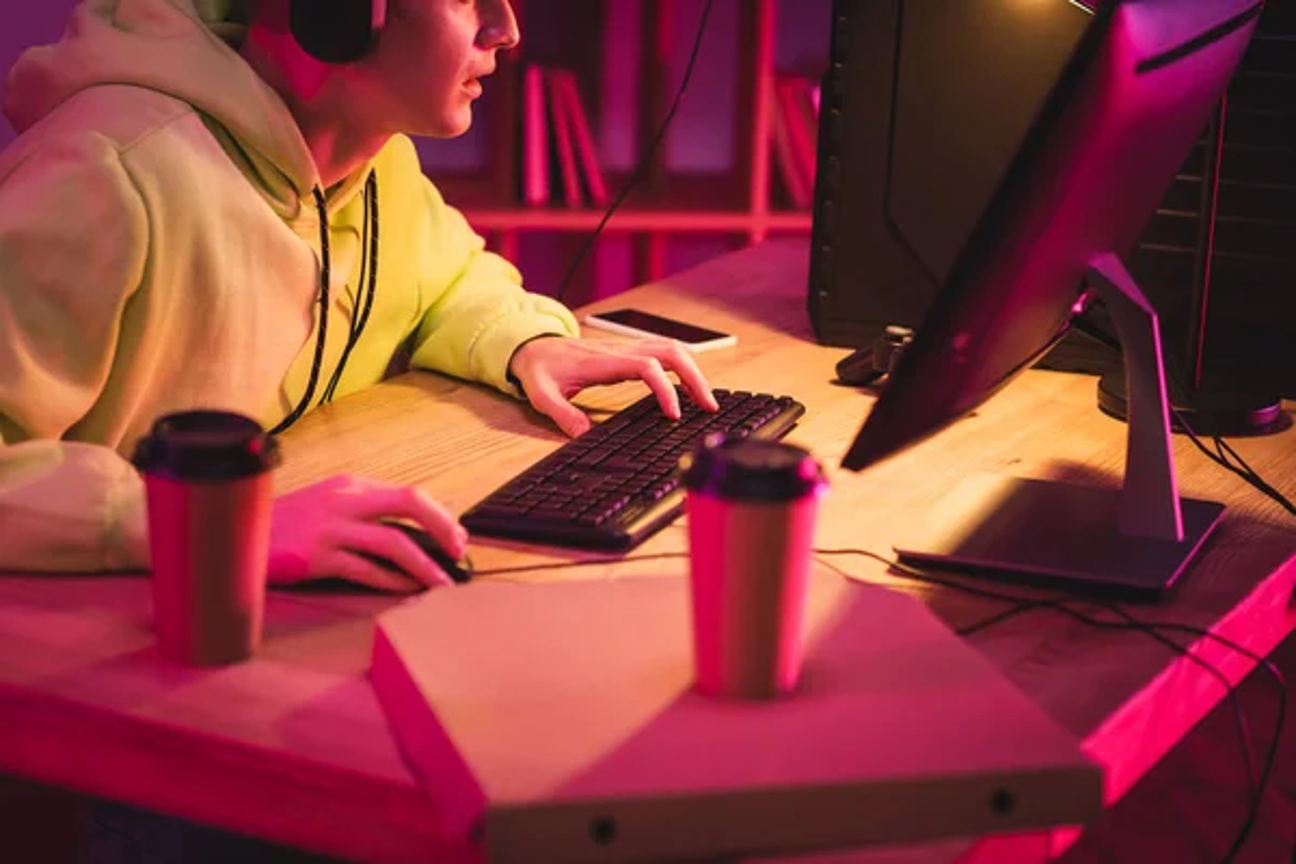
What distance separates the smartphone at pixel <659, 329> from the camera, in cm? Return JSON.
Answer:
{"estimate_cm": 251.6}
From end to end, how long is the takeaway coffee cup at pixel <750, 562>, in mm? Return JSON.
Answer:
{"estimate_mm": 147}
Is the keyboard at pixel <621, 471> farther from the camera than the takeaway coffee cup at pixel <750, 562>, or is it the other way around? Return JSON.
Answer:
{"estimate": "keyboard"}
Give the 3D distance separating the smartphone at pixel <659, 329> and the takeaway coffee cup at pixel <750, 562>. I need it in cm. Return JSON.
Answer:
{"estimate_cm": 98.4}
